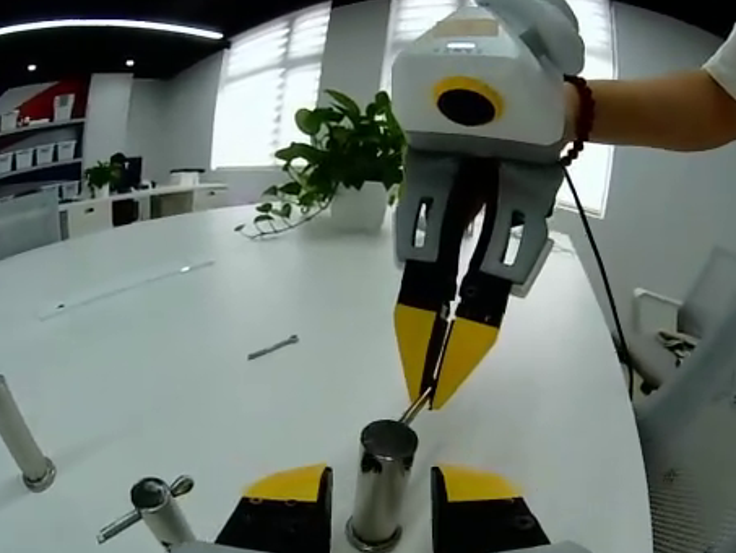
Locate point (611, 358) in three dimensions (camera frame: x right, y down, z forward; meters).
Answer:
(0.273, 0.084, 0.306)

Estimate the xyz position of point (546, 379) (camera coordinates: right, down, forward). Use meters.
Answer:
(0.156, 0.087, 0.261)

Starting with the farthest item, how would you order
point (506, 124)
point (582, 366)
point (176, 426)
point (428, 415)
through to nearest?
point (582, 366) → point (428, 415) → point (176, 426) → point (506, 124)

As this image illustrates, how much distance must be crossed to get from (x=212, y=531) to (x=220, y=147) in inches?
172.14

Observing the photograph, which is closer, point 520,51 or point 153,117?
point 520,51

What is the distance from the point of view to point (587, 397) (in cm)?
23.4

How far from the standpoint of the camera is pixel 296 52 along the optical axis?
2.926 metres

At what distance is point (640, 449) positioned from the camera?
168 millimetres

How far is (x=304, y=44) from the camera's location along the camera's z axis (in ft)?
9.377

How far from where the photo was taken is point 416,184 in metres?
0.166

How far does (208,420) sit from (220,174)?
413.8 cm

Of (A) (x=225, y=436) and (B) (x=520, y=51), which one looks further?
(A) (x=225, y=436)

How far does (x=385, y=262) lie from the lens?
1.916ft

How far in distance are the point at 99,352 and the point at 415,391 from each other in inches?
10.77

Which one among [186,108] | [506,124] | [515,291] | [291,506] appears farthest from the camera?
[186,108]

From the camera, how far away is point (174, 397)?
0.648 feet

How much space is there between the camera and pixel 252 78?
129.72 inches

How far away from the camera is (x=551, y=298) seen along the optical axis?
49.2 cm

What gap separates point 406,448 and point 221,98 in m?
4.586

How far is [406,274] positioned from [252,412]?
13.2cm

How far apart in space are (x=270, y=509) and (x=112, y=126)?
5.682m

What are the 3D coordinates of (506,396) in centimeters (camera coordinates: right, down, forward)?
(10.6, 9.0, 23.7)

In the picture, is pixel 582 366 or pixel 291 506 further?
pixel 582 366
